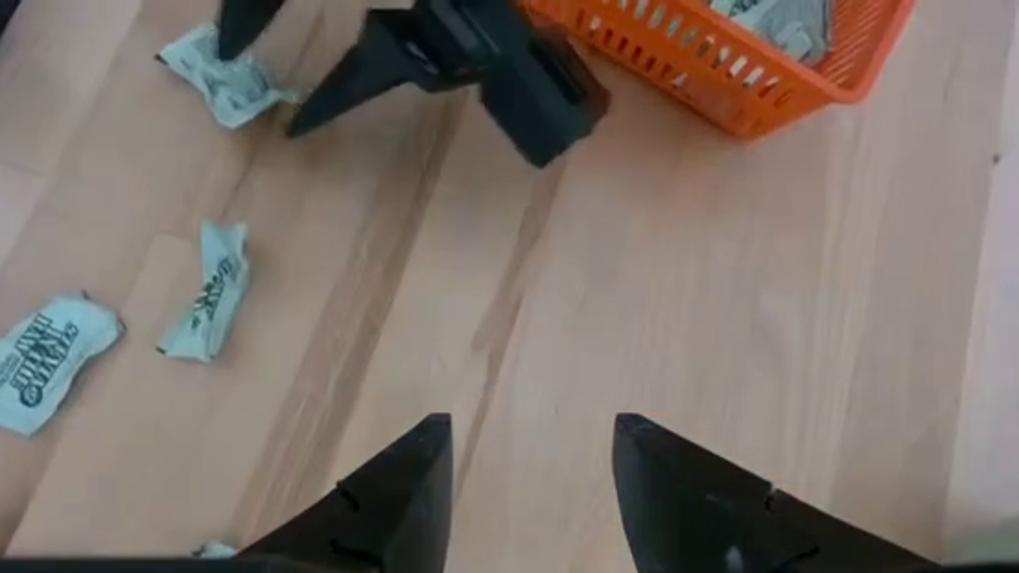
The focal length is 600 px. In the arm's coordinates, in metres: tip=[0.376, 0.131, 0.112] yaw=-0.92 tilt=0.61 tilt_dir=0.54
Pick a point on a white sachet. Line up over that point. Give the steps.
White sachet: at (13, 389)
Where the gripper would land: (479, 461)
Error right in the picture ≈ -0.165 m
Error up in the picture ≈ 0.023 m
Picture right, in the arm's axes = (cos(yaw), sin(yaw)) = (cos(-0.92), sin(-0.92)) = (0.606, -0.796)
Picture up, in the arm's axes = (-sin(yaw), cos(yaw)) = (0.796, 0.606)
Move = error right × picture right + error up × picture up = -0.165 × (0.606, -0.796) + 0.023 × (0.796, 0.606) = (-0.082, 0.145) m
Target = tip + move = (0.376, 0.131) + (-0.082, 0.145) = (0.294, 0.276) m
Length of the move = √((-0.082)² + 0.145²) = 0.167 m
Lined up before the move (within 0.02 m)? 0.167 ≥ 0.02, so no
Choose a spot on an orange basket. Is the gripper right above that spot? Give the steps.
Orange basket: at (717, 67)
Where the gripper would land: (479, 461)
Error right in the picture ≈ 0.086 m
Error up in the picture ≈ 0.144 m
Picture right, in the arm's axes = (cos(yaw), sin(yaw)) = (cos(-0.92), sin(-0.92)) = (0.606, -0.796)
Picture up, in the arm's axes = (-sin(yaw), cos(yaw)) = (0.796, 0.606)
Move = error right × picture right + error up × picture up = 0.086 × (0.606, -0.796) + 0.144 × (0.796, 0.606) = (0.167, 0.019) m
Target = tip + move = (0.376, 0.131) + (0.167, 0.019) = (0.543, 0.150) m
Length of the move = √(0.167² + 0.019²) = 0.168 m
Lined up (within 0.02 m)? 0.168 ≥ 0.02, so no
